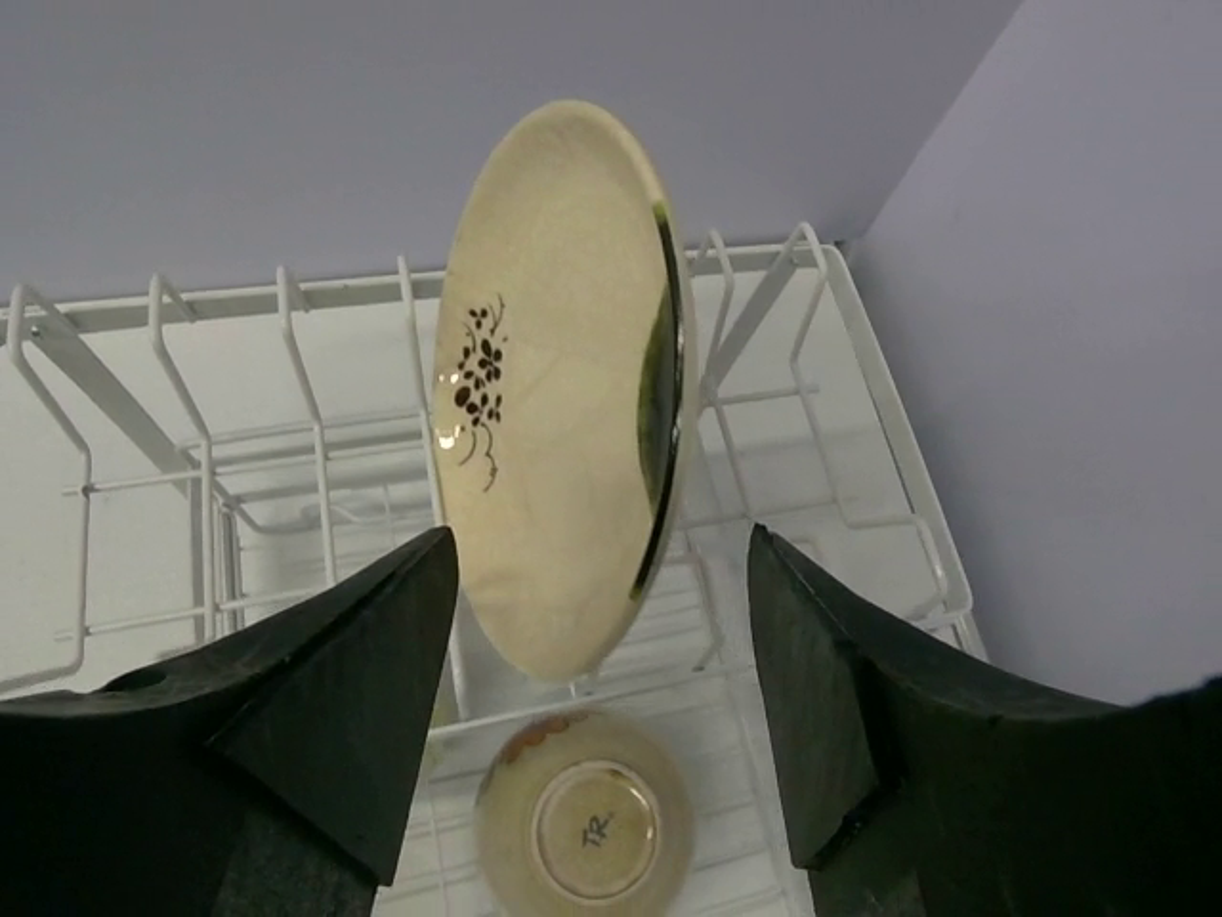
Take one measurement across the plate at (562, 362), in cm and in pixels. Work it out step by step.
Physical size ≈ 14.4 cm
Edges: (565, 102), (565, 679)
Apparent size = 679 - 102 = 577 px
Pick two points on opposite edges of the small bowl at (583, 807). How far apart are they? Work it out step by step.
Physical size ≈ 10.3 cm
Edges: (476, 812), (692, 812)
Apparent size = 692 - 476 = 216 px
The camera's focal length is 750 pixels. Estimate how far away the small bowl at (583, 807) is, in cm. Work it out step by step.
Depth = focal length × physical size / apparent size = 750 × 10.3 / 216 = 35.8 cm
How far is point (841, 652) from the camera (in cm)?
8.7
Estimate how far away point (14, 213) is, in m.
0.425
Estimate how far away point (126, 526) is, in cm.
45.2
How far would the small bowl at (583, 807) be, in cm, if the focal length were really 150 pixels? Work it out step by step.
Depth = focal length × physical size / apparent size = 150 × 10.3 / 216 = 7.2 cm
